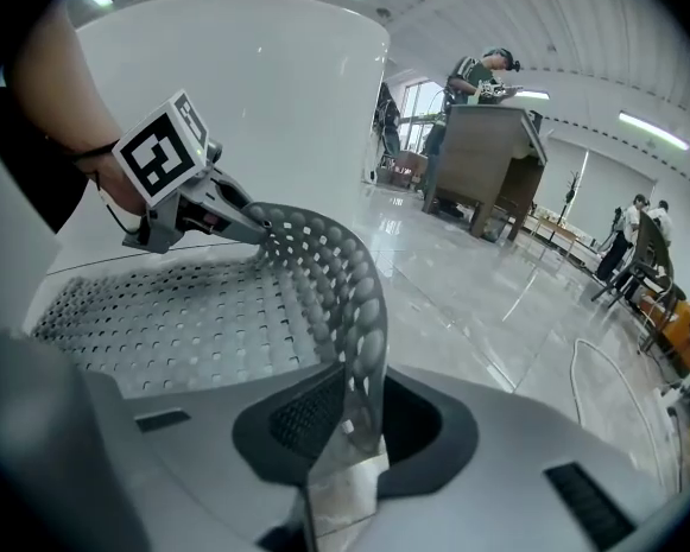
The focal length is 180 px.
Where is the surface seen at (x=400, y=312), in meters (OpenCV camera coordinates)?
(0.090, 0.060, 0.277)

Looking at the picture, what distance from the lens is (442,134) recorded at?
1.162 metres

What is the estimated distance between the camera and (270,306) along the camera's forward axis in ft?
0.801

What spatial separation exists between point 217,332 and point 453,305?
38.5 cm

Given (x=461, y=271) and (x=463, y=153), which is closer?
(x=461, y=271)

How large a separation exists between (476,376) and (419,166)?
3.680 metres

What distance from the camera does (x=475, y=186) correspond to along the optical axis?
2.549ft

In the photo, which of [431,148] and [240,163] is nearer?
[240,163]

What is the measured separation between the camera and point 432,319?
27.1 cm

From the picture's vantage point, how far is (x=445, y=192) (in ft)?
3.297

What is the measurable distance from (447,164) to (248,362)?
1.305 metres

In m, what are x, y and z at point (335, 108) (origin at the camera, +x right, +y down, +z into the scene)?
(-0.026, -0.364, 0.304)

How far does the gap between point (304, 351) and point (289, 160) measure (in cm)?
37.3

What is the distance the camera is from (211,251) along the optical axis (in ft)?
1.128

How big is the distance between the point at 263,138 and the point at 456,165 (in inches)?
42.03

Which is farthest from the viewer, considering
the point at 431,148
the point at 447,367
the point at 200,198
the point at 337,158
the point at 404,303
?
the point at 431,148

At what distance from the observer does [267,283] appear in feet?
0.919

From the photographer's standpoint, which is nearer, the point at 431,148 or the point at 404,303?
the point at 404,303

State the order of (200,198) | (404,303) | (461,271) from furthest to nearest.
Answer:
1. (461,271)
2. (404,303)
3. (200,198)

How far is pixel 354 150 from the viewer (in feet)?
1.237

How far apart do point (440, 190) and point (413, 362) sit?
1.191m

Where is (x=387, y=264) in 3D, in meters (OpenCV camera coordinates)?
(0.100, -0.028, 0.411)

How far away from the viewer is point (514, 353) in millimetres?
218
